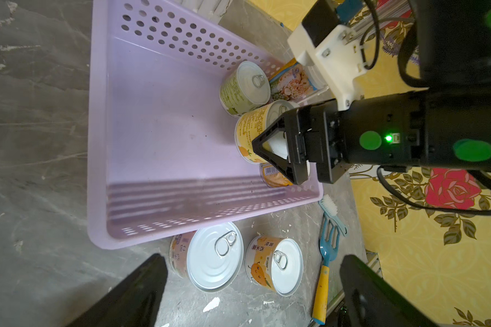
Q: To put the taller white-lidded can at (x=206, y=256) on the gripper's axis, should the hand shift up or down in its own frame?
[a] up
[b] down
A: b
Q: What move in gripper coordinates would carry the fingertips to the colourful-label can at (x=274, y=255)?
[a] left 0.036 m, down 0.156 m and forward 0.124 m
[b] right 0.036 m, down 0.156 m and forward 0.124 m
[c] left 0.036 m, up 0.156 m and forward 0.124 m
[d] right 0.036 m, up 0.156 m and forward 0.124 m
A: b
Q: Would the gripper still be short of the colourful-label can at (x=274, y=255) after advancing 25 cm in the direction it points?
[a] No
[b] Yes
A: a
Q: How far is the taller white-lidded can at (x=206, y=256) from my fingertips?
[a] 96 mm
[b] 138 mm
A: b
